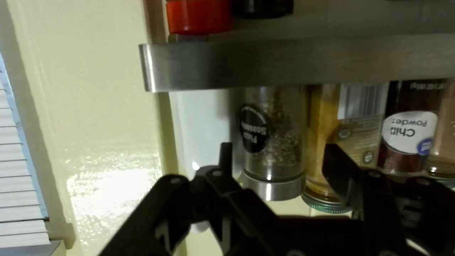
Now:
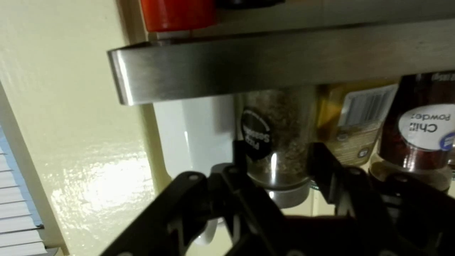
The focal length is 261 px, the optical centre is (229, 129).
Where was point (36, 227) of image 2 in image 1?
[43, 218]
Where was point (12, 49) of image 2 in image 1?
[48, 43]
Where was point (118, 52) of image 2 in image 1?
[148, 46]
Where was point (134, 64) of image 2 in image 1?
[161, 57]
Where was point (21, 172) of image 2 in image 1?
[32, 162]
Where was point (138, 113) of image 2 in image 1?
[153, 106]
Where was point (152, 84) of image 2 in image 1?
[174, 75]
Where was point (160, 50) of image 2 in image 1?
[184, 46]
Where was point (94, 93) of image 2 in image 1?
[116, 86]
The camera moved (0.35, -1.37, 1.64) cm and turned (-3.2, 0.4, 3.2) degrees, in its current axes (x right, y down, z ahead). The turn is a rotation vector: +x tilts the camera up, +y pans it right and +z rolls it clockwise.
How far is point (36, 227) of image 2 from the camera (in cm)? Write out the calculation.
Match in image 1: (43, 218)
Lens distortion: small
Corrected for the turn = (43, 218) rotated by (3.2, -0.4, -3.2) degrees = (48, 212)
Disparity in y = 212 - 227 = -15 px
Pixels from centre = 212 - 129 = 83 px
Depth = (focal length * move down - pixels from centre * move ahead) / disparity = (261 * (-1.37) - 83 * 1.64) / (-15) = (-357.57 - 136.12) / (-15) = -493.69 / (-15) = 32.9 cm
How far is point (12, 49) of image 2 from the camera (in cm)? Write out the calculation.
Match in image 1: (48, 43)
Lens distortion: small
Corrected for the turn = (48, 43) rotated by (3.2, -0.4, -3.2) degrees = (37, 37)
Disparity in x = 37 - 12 = 25 px
Pixels from centre = 37 - 229 = -192 px
Depth = (focal length * move right - pixels from centre * move ahead) / disparity = (261 * 0.35 - (-192) * 1.64) / 25 = (91.35 - (-314.88)) / 25 = 406.23 / 25 = 16.2 cm
